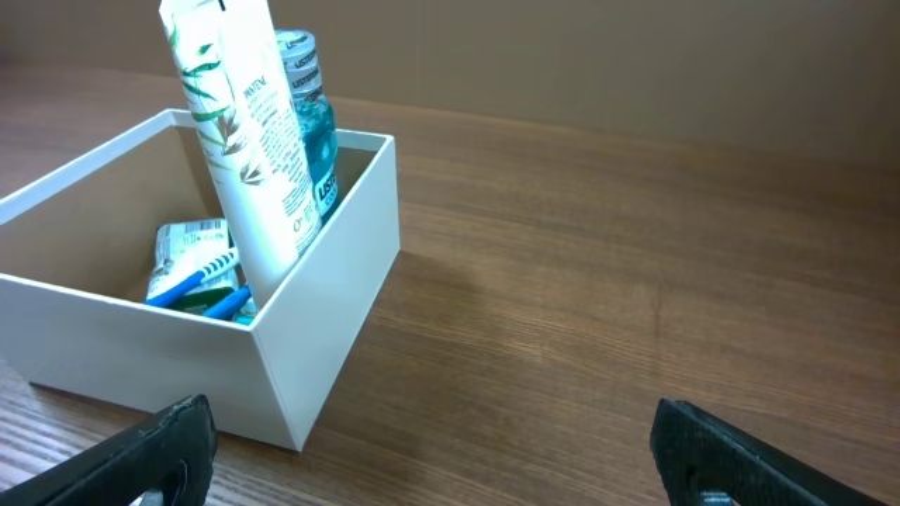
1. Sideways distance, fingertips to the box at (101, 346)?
168 mm to the left
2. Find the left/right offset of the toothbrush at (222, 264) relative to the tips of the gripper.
157 mm to the left
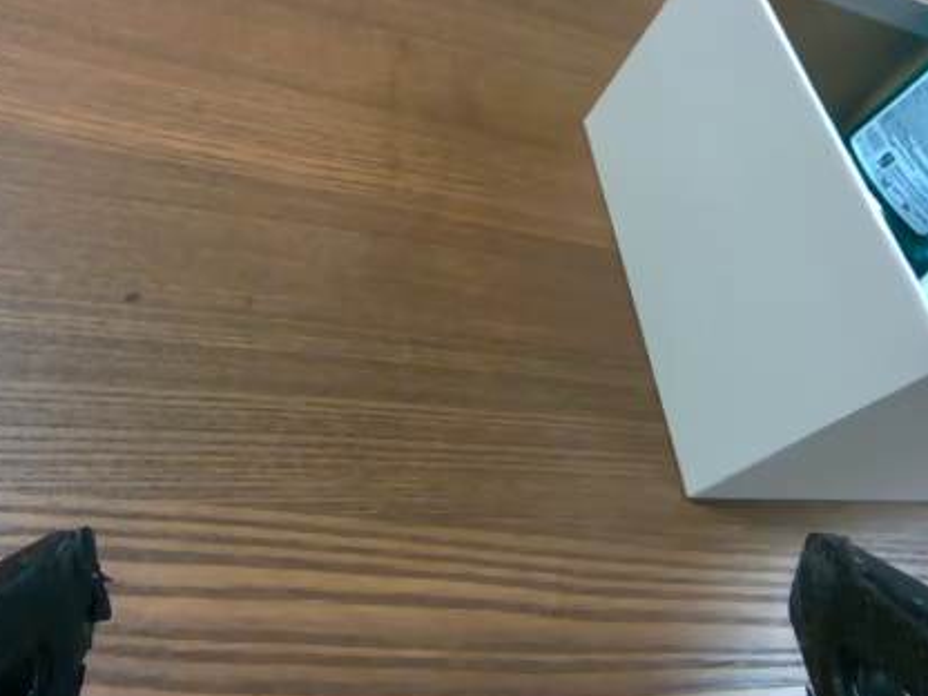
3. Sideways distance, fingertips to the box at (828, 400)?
103 mm to the right
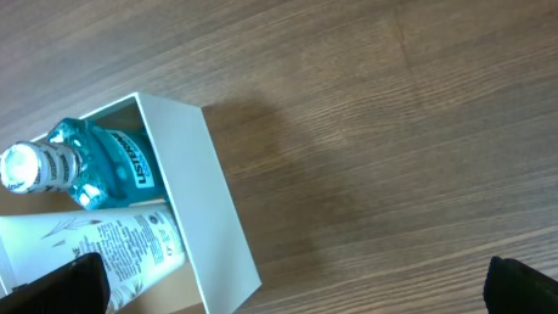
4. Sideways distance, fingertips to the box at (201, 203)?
88 mm to the left
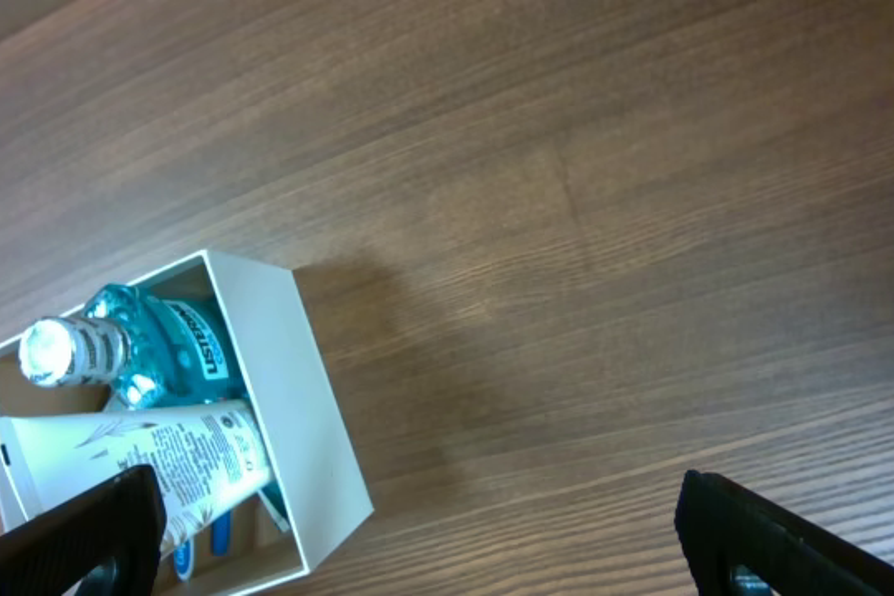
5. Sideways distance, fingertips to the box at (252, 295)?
113 mm to the left
